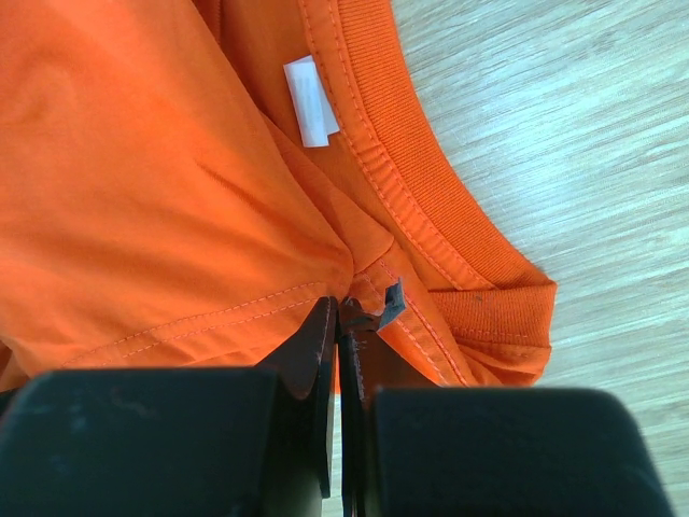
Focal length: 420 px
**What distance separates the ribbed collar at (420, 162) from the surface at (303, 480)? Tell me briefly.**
approx 11.1 centimeters

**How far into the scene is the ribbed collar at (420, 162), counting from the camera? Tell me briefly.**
About 14.5 centimeters from the camera.

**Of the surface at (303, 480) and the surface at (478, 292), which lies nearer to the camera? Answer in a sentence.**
The surface at (303, 480) is nearer.

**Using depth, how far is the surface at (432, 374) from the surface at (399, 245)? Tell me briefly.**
About 5.0 centimeters, straight-line.

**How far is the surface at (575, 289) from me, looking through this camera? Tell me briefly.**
Somewhere near 16.5 centimeters.

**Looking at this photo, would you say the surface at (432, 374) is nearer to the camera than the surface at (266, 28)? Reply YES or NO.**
NO

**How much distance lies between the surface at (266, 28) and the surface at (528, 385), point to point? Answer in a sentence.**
I'd say 15.5 centimeters.

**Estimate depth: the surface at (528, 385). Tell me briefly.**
Maybe 15.7 centimeters.

